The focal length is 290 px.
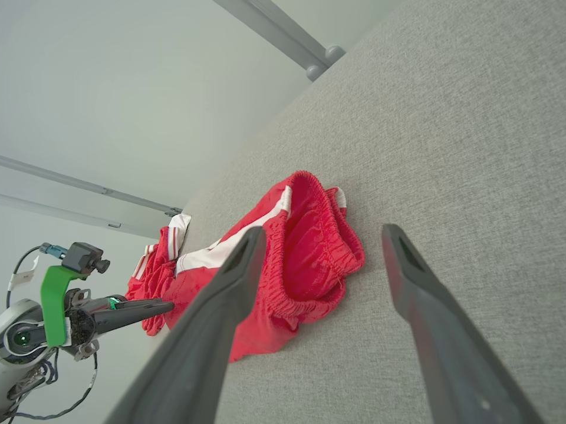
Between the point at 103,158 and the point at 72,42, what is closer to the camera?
the point at 72,42

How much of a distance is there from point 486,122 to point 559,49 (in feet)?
0.176

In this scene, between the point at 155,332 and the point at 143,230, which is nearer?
the point at 155,332

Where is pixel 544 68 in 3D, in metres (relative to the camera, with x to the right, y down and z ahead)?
(0.152, -0.084, 0.151)

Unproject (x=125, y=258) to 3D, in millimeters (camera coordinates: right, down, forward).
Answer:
(-546, 163, 1072)

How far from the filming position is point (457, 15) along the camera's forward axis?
0.710ft

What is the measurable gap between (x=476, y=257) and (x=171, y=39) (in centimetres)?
73.9

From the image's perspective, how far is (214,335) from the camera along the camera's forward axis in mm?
70

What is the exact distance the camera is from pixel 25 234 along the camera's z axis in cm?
92.4

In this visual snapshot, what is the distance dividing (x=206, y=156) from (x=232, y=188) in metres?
0.603

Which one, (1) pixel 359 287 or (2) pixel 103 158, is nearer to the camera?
(1) pixel 359 287

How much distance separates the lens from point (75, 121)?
93.1 cm

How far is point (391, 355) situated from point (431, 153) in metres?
0.140

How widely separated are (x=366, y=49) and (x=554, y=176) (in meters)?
0.253

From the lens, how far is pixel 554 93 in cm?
14.3

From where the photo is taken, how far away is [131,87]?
792mm

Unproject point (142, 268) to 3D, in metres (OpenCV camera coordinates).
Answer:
(-0.289, 0.118, 0.631)

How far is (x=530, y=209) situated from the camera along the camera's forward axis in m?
0.139

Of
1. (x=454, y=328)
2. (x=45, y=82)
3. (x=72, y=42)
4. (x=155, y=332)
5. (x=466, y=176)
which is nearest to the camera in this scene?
(x=454, y=328)

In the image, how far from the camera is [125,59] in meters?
0.715

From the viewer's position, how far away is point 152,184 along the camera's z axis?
4.071ft

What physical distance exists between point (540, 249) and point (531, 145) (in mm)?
59

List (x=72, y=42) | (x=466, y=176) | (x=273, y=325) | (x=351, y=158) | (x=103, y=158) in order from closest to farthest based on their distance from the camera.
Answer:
(x=466, y=176), (x=273, y=325), (x=351, y=158), (x=72, y=42), (x=103, y=158)
